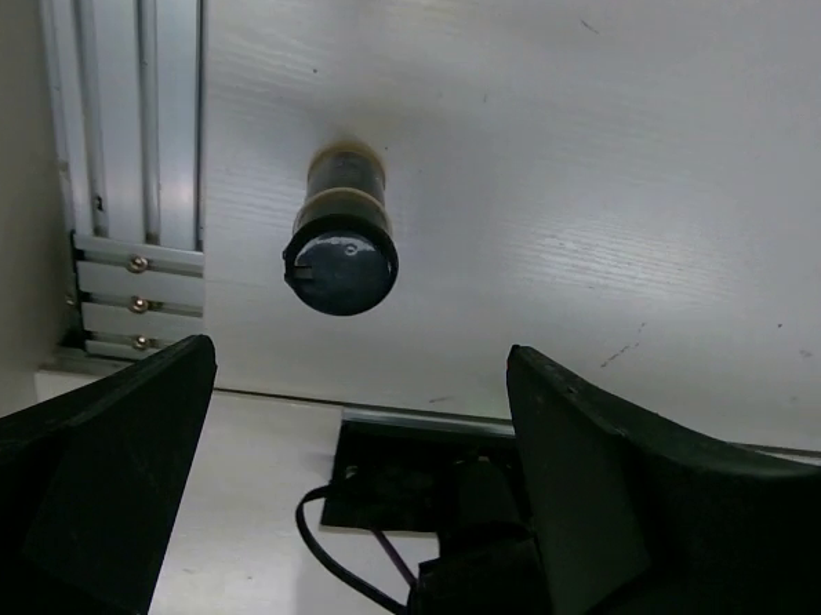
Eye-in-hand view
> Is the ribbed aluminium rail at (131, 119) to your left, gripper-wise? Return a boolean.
True
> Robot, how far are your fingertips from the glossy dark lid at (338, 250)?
About 4.9 cm.
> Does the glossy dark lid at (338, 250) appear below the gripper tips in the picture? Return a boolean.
False.
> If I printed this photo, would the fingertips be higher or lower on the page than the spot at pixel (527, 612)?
Higher.
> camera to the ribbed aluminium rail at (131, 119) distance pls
About 27.9 cm.
